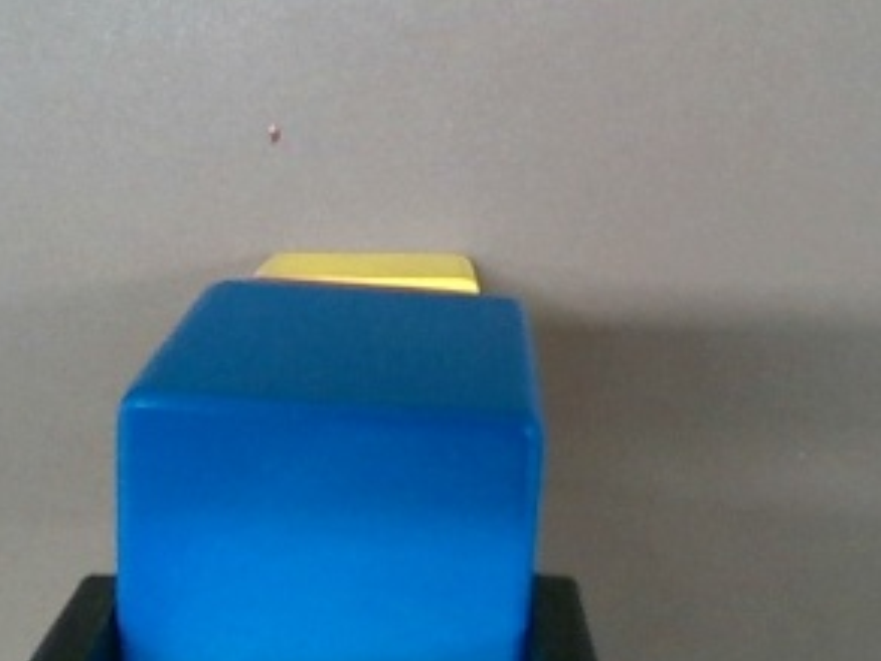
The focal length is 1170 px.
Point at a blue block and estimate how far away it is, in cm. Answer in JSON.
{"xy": [327, 442], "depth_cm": 13.6}
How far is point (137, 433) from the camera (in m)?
0.137
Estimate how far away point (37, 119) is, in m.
0.289
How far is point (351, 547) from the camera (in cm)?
13.7
